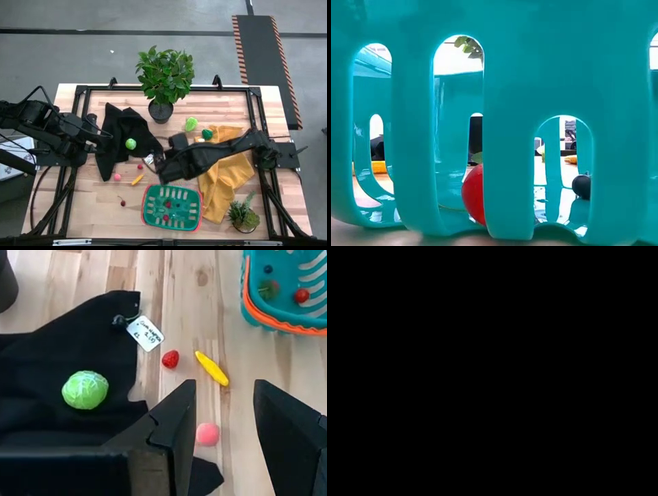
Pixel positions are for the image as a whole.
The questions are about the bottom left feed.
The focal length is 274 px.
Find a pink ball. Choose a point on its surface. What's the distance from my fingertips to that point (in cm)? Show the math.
Where the fingertips would meet: pixel (230, 394), depth: about 11.0 cm
Pink ball: pixel (207, 433), depth: about 36.1 cm
Forward = object depth - fingertip depth = 36.1 - 11.0 = 25.1 cm
Right of the fingertips: about -0.6 cm
Down from the fingertips: about 9.6 cm
Distance = sqrt(forward^2 + right^2 + down^2) = sqrt(25.1^2 + (-0.6)^2 + 9.6^2) = 26.9 cm
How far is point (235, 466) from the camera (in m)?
0.370
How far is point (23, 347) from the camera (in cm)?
35.3
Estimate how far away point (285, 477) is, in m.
0.077
